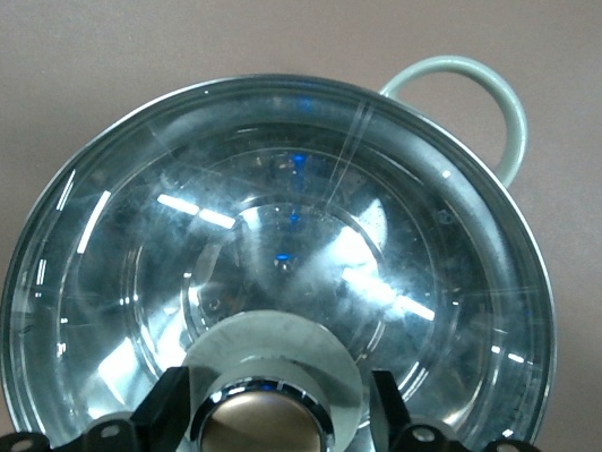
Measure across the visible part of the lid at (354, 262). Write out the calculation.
True size ~ 21.9 cm
Endpoints: (12, 257), (542, 265)
Apparent size = sqrt((542 - 12)**2 + (265 - 257)**2) = 530 px
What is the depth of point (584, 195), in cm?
31.0
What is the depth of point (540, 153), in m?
0.306
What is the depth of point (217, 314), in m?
0.263
